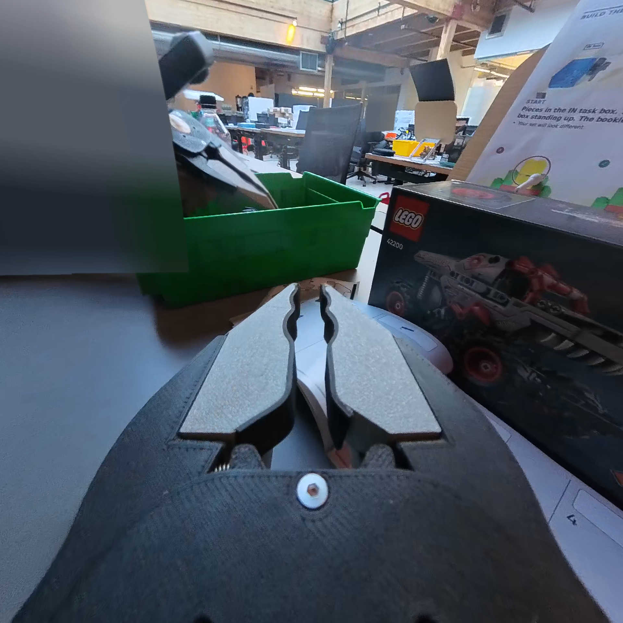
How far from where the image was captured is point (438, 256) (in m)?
0.199

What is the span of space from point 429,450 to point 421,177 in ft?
7.664

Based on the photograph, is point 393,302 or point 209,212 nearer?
point 393,302

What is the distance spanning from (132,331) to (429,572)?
0.991 feet

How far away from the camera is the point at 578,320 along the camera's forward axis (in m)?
0.144

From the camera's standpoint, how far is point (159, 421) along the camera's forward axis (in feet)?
0.217

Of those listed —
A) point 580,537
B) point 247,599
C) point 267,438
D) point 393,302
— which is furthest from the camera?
point 393,302

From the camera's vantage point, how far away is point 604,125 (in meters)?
0.229

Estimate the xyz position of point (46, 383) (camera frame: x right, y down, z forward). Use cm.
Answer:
(-21.4, 5.8, 21.1)

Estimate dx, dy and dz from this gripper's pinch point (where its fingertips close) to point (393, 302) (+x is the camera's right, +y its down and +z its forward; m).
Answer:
(0.079, 0.006, 0.099)

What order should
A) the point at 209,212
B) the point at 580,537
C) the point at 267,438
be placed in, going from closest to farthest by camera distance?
the point at 267,438
the point at 580,537
the point at 209,212

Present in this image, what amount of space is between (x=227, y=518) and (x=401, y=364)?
0.061 m

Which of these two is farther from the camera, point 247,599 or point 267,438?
point 267,438

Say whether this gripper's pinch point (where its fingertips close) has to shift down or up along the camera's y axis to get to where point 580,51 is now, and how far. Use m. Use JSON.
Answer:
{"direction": "up", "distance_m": 0.231}

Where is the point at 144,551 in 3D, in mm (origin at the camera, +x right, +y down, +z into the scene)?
(-27, 39, 42)

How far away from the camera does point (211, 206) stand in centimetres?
35.5

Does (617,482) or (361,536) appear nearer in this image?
(361,536)

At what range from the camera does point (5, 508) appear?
5.68 inches

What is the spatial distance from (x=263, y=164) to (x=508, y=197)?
1.254m

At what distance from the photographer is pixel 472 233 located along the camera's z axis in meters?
0.175

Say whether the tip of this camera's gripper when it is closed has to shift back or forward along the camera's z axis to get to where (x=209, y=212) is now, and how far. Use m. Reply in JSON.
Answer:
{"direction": "forward", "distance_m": 0.210}

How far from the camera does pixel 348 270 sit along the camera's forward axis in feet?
1.307

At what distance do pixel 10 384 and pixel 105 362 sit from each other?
0.063 metres

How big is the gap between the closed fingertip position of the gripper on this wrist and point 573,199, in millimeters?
269

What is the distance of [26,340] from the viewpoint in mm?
248

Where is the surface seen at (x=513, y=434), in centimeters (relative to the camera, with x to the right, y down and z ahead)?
(14.7, 9.0, 19.0)

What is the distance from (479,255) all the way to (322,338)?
5.04 inches
